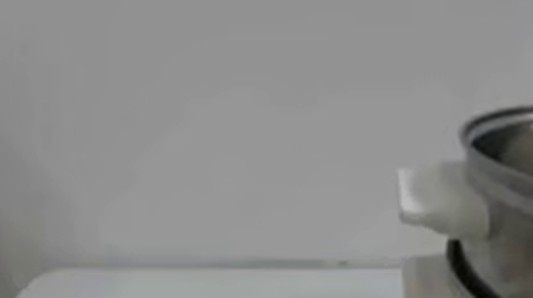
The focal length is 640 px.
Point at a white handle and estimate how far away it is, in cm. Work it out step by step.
Location: (440, 204)
Edge pixels: (400, 201), (485, 201)
Span in pixels = 485 - 400 = 85 px
True span: about 4.3 cm
Distance from the camera = focal length * true span / span in pixels = 640 * 4.3 / 85 = 32.4 cm
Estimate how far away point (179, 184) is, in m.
0.677
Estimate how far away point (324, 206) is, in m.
0.691
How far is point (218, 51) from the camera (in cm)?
63.7
